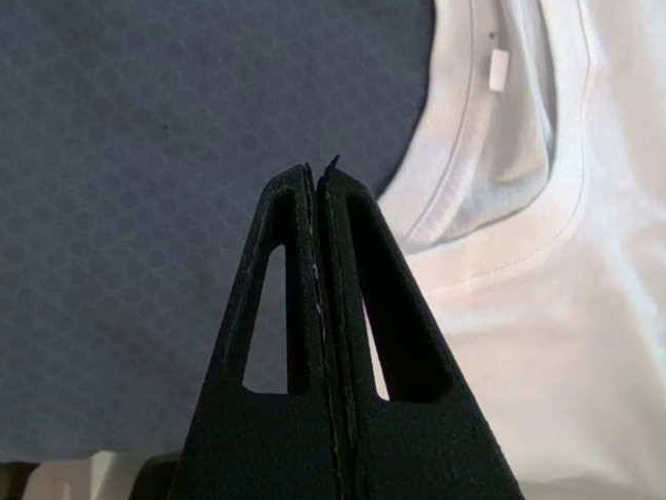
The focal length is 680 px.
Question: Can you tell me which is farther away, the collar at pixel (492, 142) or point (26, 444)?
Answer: the collar at pixel (492, 142)

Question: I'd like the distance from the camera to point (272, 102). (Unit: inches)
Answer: about 8.8 inches

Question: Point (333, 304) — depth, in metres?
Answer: about 0.095 metres

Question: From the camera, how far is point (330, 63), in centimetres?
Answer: about 23.3 centimetres

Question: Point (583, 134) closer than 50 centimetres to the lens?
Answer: yes

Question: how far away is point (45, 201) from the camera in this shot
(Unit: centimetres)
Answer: about 19.3 centimetres

